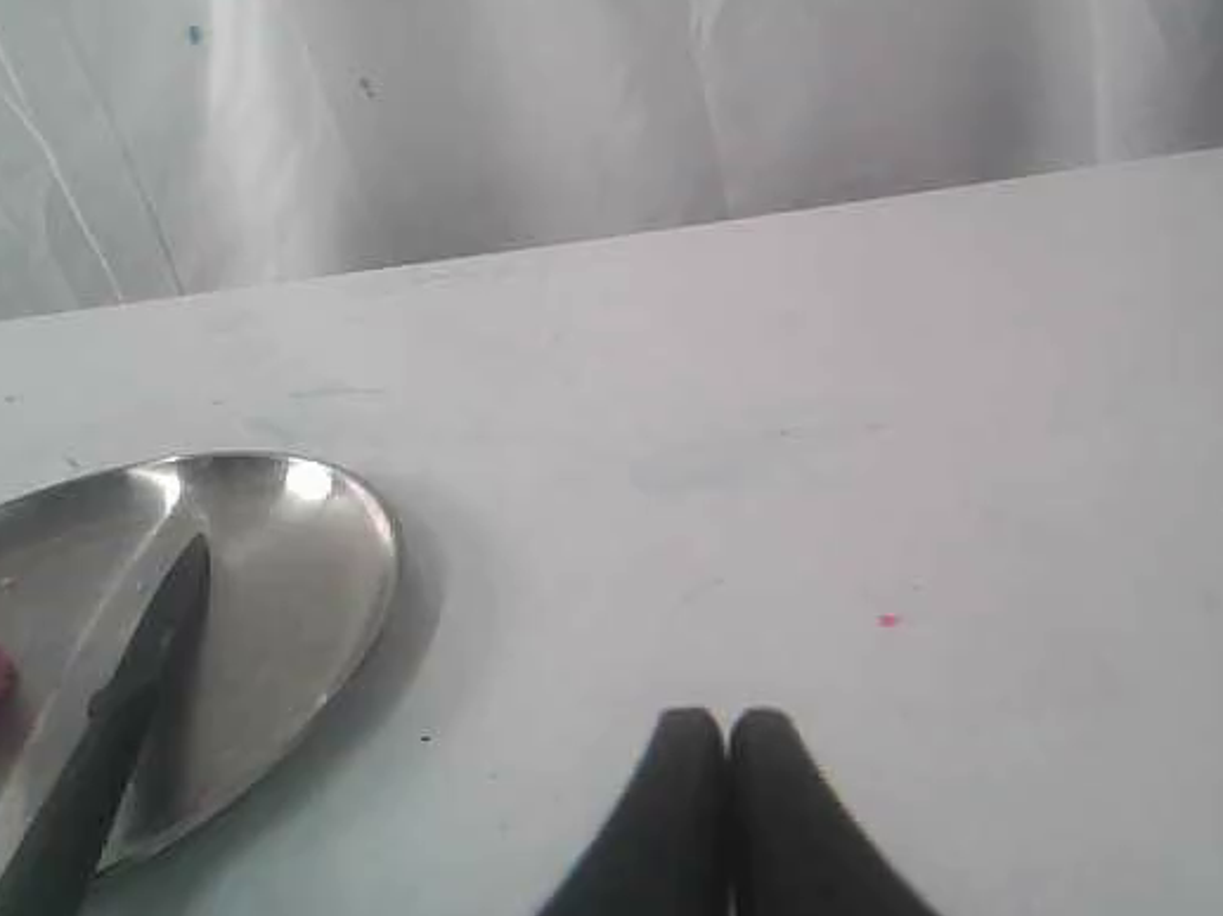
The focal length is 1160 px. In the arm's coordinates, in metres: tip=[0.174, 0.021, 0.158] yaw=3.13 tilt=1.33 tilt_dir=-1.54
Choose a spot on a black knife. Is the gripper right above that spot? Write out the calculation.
Black knife: at (95, 753)
Going straight down, the gripper lands: below the image
Offset right in the image ≈ -0.222 m
Offset up in the image ≈ 0.183 m
Image right, in the arm's axes = (cos(yaw), sin(yaw)) = (cos(3.13), sin(3.13)) = (-1.000, 0.012)
Image up, in the arm's axes = (-sin(yaw), cos(yaw)) = (-0.012, -1.000)
Move = offset right × image right + offset up × image up = -0.222 × (-1.000, 0.012) + 0.183 × (-0.012, -1.000) = (0.220, -0.186) m
Goal = tip + move = (0.174, 0.021) + (0.220, -0.186) = (0.394, -0.165) m
Distance to move = √(0.220² + (-0.186)²) = 0.288 m
Lined up (within 0.02 m)? 0.288 ≥ 0.02, so no
